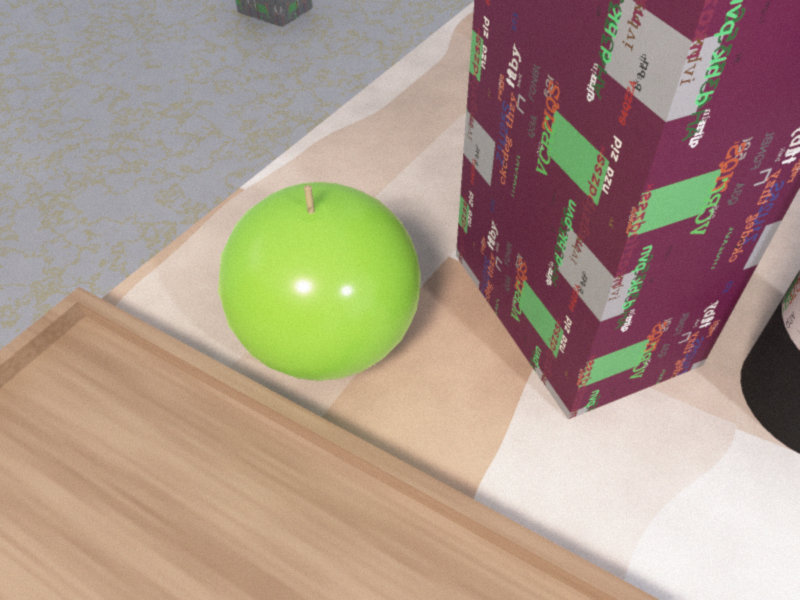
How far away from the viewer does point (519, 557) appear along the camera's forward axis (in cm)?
21.6

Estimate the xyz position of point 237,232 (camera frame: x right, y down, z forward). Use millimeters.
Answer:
(-56, -23, 236)

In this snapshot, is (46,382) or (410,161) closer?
(46,382)

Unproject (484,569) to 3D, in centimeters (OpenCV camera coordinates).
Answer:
(2.7, 8.5, 21.4)

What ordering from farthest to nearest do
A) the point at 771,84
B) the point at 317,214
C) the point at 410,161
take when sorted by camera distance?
the point at 410,161 → the point at 317,214 → the point at 771,84

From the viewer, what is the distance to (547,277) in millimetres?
234

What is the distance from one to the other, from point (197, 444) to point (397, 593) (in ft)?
0.291

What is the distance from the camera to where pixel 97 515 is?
0.227m

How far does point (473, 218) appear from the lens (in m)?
0.278

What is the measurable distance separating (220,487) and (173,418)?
35 millimetres

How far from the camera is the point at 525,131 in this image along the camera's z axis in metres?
0.218

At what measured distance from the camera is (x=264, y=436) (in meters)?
0.247

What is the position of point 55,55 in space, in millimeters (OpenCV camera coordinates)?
(-1035, -734, 2047)

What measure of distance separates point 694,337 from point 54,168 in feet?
5.764

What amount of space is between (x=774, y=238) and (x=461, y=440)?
0.607ft

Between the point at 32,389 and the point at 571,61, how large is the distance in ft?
0.740

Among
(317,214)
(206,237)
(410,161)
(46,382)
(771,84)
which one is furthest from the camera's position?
(410,161)

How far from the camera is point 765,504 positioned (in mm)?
231

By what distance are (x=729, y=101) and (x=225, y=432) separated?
191mm

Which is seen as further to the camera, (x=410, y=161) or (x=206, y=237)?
(x=410, y=161)

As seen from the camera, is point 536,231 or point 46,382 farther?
point 46,382

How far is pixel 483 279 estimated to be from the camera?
0.946ft

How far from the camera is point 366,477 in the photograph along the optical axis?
9.28 inches
